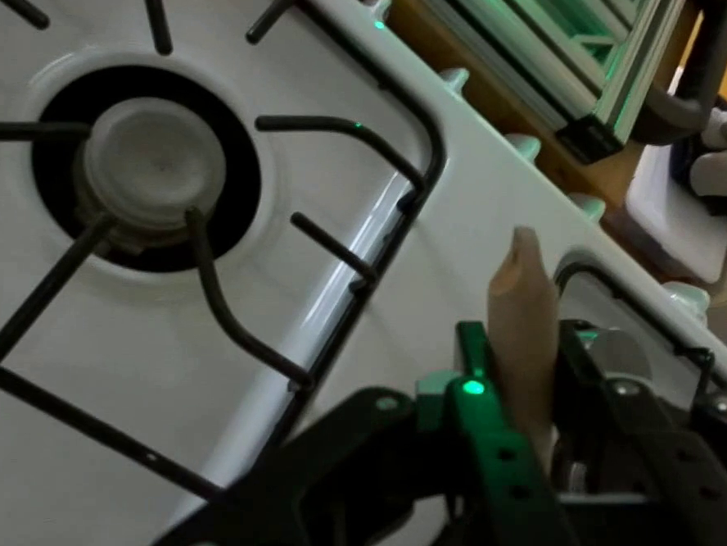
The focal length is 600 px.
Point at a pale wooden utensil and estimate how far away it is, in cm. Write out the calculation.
Pixel: (525, 307)
Edge pixels: (493, 349), (556, 349)
Size in pixels = 556 − 493 = 63 px
True size ≈ 1.6 cm
Depth = focal length × true size ÷ size in pixels = 600 × 1.6 ÷ 63 = 15.2 cm
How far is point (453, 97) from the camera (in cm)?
35.0
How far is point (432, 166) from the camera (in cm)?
33.8
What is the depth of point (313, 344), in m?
0.300
